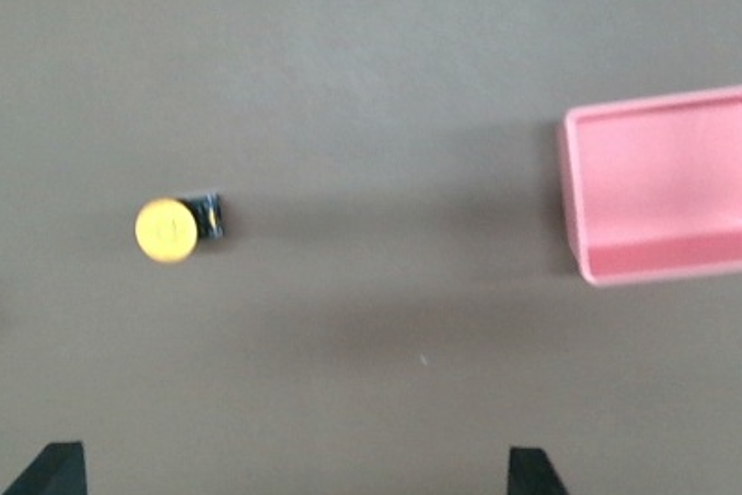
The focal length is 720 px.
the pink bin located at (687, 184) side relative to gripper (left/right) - Right
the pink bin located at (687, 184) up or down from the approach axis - Up
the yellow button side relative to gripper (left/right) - Left
